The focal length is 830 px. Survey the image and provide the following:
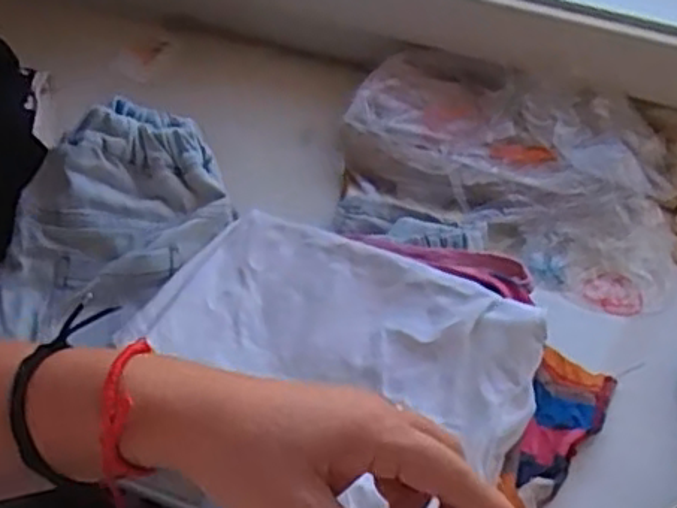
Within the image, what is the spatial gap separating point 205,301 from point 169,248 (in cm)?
4.7

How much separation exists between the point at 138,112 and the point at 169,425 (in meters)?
0.350

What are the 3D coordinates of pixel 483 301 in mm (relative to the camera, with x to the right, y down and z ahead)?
(99, 32, 566)

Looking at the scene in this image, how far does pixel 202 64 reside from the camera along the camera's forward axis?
82.6cm

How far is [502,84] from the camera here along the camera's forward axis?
27.38 inches

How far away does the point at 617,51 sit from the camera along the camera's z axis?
0.646 meters

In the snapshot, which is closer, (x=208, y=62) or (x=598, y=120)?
(x=598, y=120)

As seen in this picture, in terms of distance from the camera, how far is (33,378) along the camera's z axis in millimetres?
338

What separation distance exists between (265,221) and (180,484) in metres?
0.201

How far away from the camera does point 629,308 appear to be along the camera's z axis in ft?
2.103

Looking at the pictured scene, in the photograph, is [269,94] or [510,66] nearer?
[510,66]

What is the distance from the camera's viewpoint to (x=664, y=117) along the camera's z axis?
26.59 inches

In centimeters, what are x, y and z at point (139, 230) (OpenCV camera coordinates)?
(-14.2, -1.7, 60.0)

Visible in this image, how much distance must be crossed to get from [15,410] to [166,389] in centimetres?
6.4

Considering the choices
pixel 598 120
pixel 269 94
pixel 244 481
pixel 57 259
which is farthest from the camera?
pixel 269 94

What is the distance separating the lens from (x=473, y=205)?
2.209 ft

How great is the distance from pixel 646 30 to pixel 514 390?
0.311m

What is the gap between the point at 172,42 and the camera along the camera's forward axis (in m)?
0.839

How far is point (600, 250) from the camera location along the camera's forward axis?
651 millimetres

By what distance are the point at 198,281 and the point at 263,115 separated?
0.824 ft

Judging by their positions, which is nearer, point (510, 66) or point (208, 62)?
point (510, 66)

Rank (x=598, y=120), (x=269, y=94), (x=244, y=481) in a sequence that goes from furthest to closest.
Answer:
(x=269, y=94)
(x=598, y=120)
(x=244, y=481)

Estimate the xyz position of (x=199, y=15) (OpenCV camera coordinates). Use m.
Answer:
(-0.138, -0.237, 0.832)
